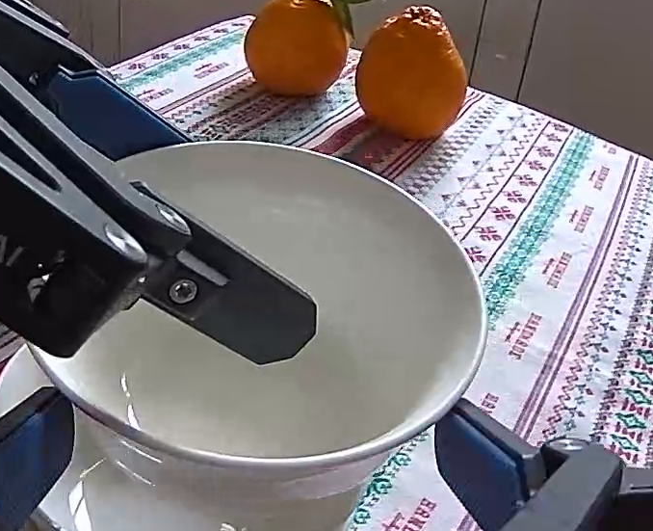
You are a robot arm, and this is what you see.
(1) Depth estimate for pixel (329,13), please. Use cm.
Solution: 51.0 centimeters
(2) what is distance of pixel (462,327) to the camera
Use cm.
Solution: 15.4 centimeters
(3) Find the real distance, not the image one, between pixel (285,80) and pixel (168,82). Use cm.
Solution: 9.3 centimeters
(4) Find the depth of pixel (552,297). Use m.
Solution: 0.392 meters
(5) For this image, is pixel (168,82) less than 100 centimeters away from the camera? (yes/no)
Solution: Yes
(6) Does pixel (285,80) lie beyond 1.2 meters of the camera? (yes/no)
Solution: No
